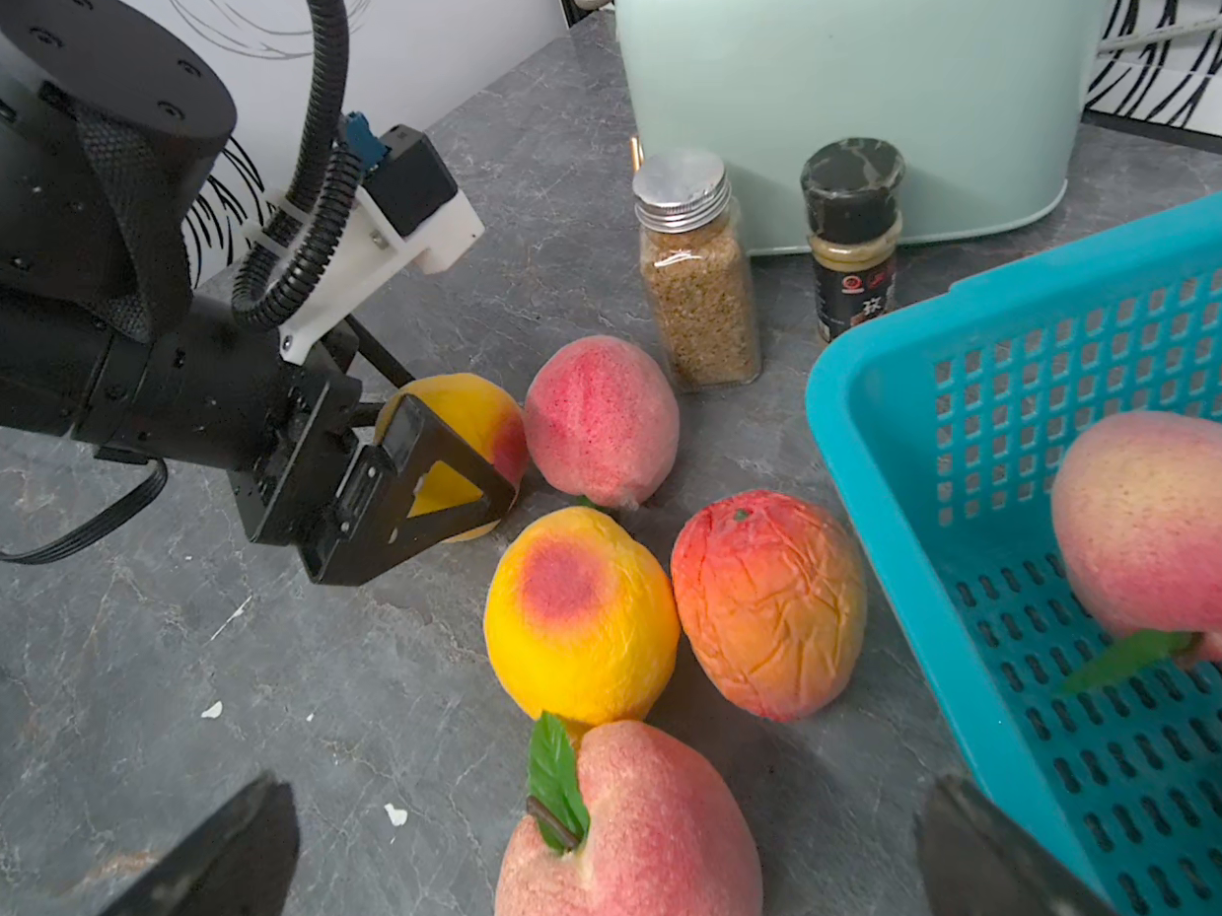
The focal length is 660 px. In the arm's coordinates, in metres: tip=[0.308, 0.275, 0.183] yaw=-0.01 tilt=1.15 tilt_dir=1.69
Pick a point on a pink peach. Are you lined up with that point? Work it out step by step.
Pink peach: at (643, 870)
Where the gripper would land if lowered vertically: (729, 834)
Offset right in the picture: about -0.022 m
Offset up in the picture: about -0.008 m
Picture right, in the arm's axes = (cos(yaw), sin(yaw)) = (cos(-0.01), sin(-0.01)) = (1.000, -0.010)
Picture up, in the arm's axes = (-sin(yaw), cos(yaw)) = (0.010, 1.000)
Move = offset right * picture right + offset up * picture up = -0.022 * (1.000, -0.010) + (-0.008) * (0.010, 1.000) = (-0.022, -0.008) m
New position = tip + move = (0.308, 0.275) + (-0.022, -0.008) = (0.286, 0.267) m
Length of the move = sqrt((-0.022)^2 + (-0.008)^2) = 0.023 m
Lined up (within 0.02 m)? 0.023 >= 0.02, so no
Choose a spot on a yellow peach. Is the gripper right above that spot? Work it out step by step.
Yellow peach: at (466, 401)
Where the gripper would land if lowered vertically: (729, 834)
Offset right in the picture: about -0.112 m
Offset up in the picture: about 0.166 m
Picture right, in the arm's axes = (cos(yaw), sin(yaw)) = (cos(-0.01), sin(-0.01)) = (1.000, -0.010)
Picture up, in the arm's axes = (-sin(yaw), cos(yaw)) = (0.010, 1.000)
Move = offset right * picture right + offset up * picture up = -0.112 * (1.000, -0.010) + 0.166 * (0.010, 1.000) = (-0.110, 0.167) m
New position = tip + move = (0.308, 0.275) + (-0.110, 0.167) = (0.198, 0.442) m
Length of the move = sqrt((-0.110)^2 + 0.167^2) = 0.200 m
Lined up (within 0.02 m)? 0.200 >= 0.02, so no
